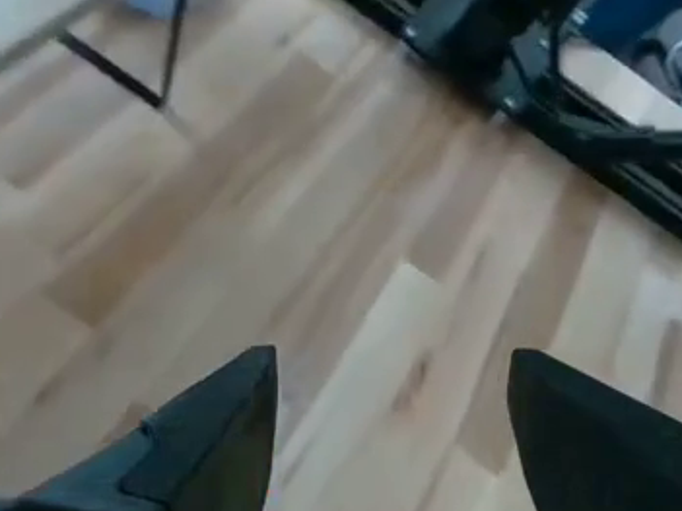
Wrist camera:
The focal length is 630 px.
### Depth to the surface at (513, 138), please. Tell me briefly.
I'd estimate 0.562 m.

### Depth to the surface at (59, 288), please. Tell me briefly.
I'd estimate 0.370 m.

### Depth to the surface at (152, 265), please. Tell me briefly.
I'd estimate 0.395 m.

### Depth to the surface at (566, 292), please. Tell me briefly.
I'd estimate 0.499 m.

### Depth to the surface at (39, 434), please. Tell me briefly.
I'd estimate 0.331 m.

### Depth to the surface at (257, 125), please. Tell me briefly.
I'd estimate 0.474 m.

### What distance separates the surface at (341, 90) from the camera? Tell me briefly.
Maybe 0.519 m.

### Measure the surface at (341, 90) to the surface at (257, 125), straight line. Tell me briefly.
Close to 0.086 m.

